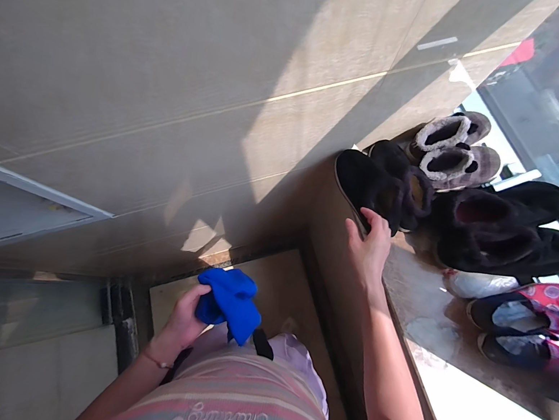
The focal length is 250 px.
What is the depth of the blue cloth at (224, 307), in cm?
47.1
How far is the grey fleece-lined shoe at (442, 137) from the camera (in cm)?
62.7
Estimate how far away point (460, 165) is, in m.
0.56
